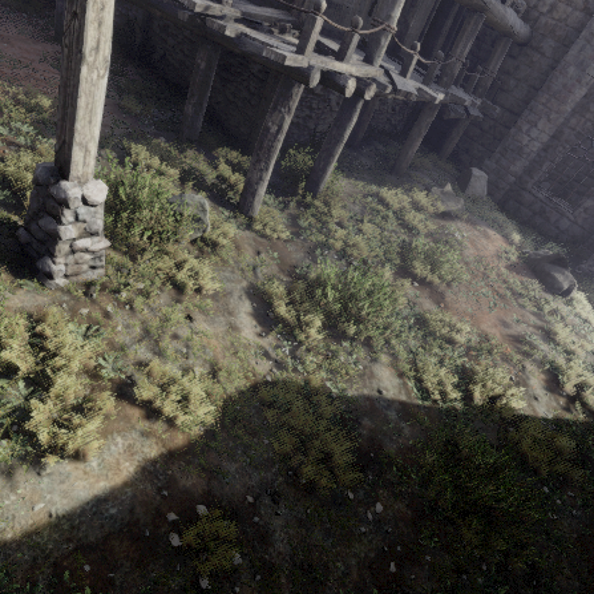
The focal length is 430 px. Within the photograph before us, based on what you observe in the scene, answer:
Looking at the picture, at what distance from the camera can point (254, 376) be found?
5733 mm

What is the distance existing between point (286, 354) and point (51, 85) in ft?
24.1

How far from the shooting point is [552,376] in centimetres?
850

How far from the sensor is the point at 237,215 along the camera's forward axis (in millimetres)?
8638

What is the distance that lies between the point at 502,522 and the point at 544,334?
5.33 m

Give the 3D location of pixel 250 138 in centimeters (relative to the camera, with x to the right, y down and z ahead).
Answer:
(-123, -397, 1100)

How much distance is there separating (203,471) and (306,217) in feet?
21.5

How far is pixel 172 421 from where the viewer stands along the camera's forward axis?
14.4 ft

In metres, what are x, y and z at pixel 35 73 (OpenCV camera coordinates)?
(-5.45, -4.60, 8.70)

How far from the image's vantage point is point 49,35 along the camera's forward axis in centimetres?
1090

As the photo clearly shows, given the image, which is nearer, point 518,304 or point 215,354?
point 215,354

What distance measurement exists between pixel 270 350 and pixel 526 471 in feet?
13.9

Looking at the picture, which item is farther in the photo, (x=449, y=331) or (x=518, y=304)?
(x=518, y=304)

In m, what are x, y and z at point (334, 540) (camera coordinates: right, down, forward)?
(0.40, 2.69, 4.56)

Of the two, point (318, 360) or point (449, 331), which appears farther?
point (449, 331)

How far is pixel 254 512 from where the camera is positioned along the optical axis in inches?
168

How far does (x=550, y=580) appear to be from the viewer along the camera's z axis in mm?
5323

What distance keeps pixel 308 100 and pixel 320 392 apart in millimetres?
8749

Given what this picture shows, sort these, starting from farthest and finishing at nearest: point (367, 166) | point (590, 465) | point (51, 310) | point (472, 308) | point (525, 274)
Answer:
point (367, 166) > point (525, 274) > point (472, 308) > point (590, 465) > point (51, 310)

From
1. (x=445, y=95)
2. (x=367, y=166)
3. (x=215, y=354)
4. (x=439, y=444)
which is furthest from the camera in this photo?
(x=367, y=166)

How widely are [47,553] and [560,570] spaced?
595 cm

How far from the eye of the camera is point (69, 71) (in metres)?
3.79

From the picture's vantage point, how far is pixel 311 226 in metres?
9.53
